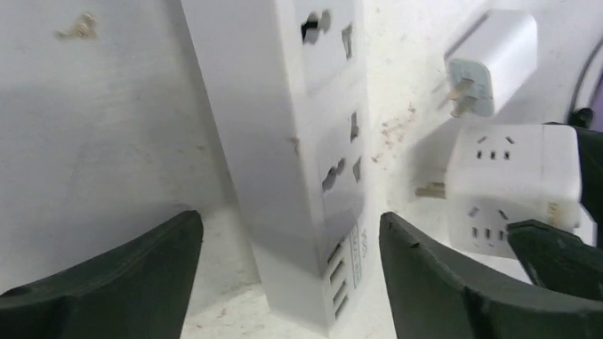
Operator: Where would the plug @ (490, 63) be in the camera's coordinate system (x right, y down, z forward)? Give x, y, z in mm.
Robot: 95, -56, 193
